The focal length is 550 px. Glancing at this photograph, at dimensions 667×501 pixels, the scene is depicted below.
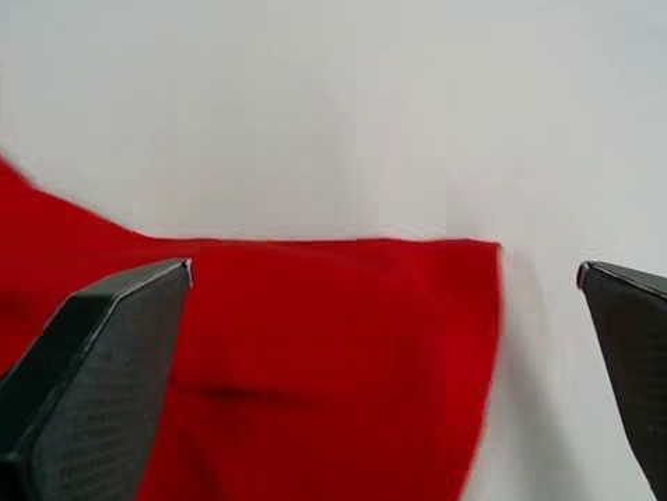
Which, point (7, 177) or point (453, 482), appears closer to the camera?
point (453, 482)

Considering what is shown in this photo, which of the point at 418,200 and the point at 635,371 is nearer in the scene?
the point at 635,371

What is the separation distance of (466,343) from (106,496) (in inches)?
3.62

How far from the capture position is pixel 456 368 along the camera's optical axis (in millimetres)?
133

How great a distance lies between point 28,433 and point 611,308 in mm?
87

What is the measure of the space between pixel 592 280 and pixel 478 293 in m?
0.05

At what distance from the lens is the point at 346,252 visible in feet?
0.54

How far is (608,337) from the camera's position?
0.09 meters

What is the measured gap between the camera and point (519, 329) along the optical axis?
153 mm

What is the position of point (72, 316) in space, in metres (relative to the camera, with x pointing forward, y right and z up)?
(0.071, -0.033, -0.008)

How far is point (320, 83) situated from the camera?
0.22 m

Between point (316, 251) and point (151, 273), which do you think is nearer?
point (151, 273)

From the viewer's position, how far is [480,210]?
175mm

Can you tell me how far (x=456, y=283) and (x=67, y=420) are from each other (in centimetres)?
11.1

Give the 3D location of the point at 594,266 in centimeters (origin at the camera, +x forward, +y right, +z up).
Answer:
(10.1, 4.9, -0.3)

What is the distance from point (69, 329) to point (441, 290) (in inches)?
3.93

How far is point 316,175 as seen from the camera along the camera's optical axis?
0.644ft

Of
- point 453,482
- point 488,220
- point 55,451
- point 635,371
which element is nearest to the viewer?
point 55,451

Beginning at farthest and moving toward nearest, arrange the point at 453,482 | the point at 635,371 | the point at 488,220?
the point at 488,220 > the point at 453,482 > the point at 635,371

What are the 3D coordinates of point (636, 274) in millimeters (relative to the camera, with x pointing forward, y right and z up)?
(92, 52, -4)

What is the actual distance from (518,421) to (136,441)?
98mm

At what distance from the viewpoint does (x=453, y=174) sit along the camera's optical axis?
7.24 inches

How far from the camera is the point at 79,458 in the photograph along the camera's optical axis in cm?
6.4
